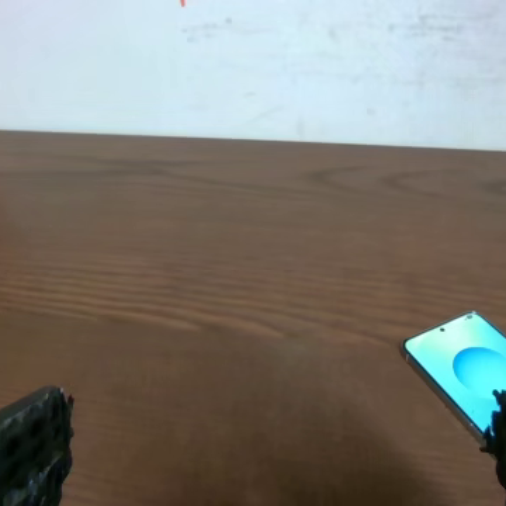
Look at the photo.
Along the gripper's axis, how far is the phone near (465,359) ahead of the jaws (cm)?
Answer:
Roughly 16.6 centimeters
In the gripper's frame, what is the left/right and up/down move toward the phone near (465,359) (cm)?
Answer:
12.1 centimeters to the right and 12.0 centimeters down
